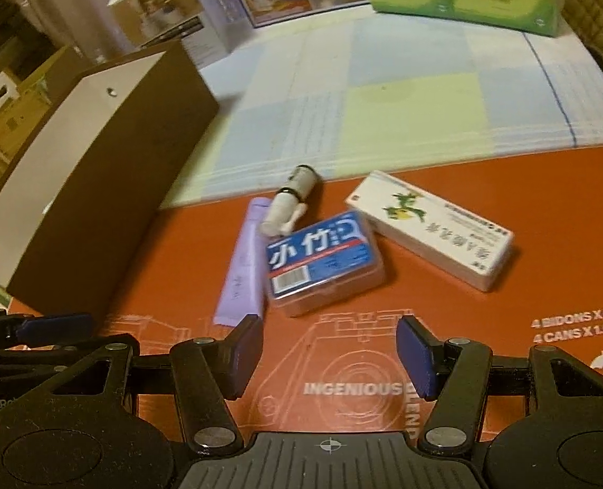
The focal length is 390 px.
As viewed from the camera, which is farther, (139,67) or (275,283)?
(139,67)

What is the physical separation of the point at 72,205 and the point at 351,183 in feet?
0.87

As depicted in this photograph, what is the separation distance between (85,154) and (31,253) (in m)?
0.11

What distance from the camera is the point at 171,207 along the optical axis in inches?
16.97

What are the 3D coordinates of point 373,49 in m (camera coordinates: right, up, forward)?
(0.087, 0.246, 0.449)

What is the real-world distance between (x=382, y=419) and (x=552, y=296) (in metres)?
0.14

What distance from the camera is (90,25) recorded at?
1.46 m

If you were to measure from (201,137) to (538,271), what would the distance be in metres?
0.41

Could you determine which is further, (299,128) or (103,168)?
(299,128)

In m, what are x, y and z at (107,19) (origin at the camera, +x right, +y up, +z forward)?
(-0.917, 1.015, 1.443)

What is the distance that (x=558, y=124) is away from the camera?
11.42 inches

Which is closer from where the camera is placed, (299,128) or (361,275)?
(361,275)

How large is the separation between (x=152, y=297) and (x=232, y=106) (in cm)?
27.1

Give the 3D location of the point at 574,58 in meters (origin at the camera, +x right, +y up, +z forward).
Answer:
(0.295, 0.203, 0.319)

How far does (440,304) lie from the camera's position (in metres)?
0.26

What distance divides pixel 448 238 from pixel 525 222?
0.07m

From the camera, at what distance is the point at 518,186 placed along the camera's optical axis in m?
0.28

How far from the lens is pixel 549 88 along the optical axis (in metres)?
0.31

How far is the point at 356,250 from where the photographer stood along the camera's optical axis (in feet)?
0.89

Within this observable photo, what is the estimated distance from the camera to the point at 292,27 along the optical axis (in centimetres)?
56.3

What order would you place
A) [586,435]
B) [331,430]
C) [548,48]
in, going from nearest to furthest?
1. [586,435]
2. [331,430]
3. [548,48]

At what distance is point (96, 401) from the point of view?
65 mm

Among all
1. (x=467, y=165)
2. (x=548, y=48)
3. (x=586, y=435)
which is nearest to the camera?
(x=586, y=435)
